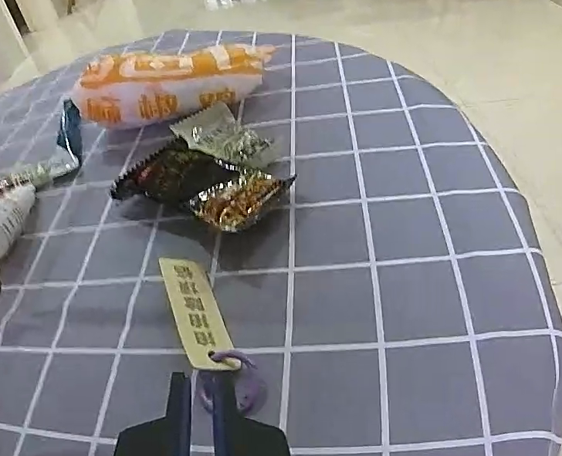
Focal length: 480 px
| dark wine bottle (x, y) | Not in frame. |
